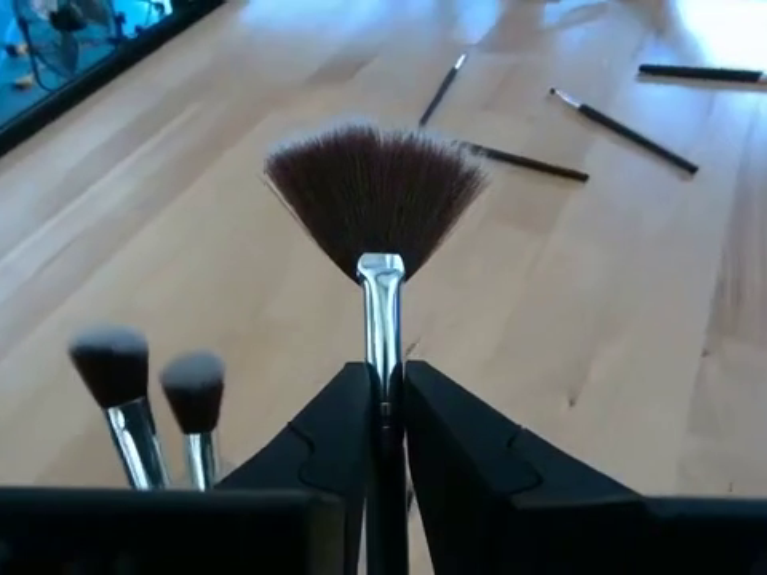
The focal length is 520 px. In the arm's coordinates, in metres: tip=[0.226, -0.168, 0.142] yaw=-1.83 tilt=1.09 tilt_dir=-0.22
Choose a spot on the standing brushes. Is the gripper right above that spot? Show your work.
Standing brushes: pixel (112, 374)
Spot straight below the gripper: (369, 383)
Error right in the picture ≈ -0.080 m
Error up in the picture ≈ 0.033 m
Picture right, in the arm's axes = (cos(yaw), sin(yaw)) = (cos(-1.83), sin(-1.83)) = (-0.256, -0.967)
Picture up, in the arm's axes = (-sin(yaw), cos(yaw)) = (0.967, -0.256)
Move = error right · picture right + error up · picture up = -0.080 · (-0.256, -0.967) + 0.033 · (0.967, -0.256) = (0.052, 0.069) m
Goal = tip + move = (0.226, -0.168) + (0.052, 0.069) = (0.278, -0.099) m
Distance to move = √(0.052² + 0.069²) = 0.086 m
Lined up (within 0.02 m)? 0.086 ≥ 0.02, so no
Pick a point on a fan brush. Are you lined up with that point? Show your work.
Fan brush: pixel (376, 182)
Spot straight below the gripper: (369, 383)
Error right in the picture ≈ 0.005 m
Error up in the picture ≈ 0.035 m
Picture right, in the arm's axes = (cos(yaw), sin(yaw)) = (cos(-1.83), sin(-1.83)) = (-0.256, -0.967)
Picture up, in the arm's axes = (-sin(yaw), cos(yaw)) = (0.967, -0.256)
Move = error right · picture right + error up · picture up = 0.005 · (-0.256, -0.967) + 0.035 · (0.967, -0.256) = (0.033, -0.014) m
Goal = tip + move = (0.226, -0.168) + (0.033, -0.014) = (0.259, -0.182) m
Distance to move = √(0.033² + (-0.014)²) = 0.036 m
Lined up (within 0.02 m)? 0.036 ≥ 0.02, so no
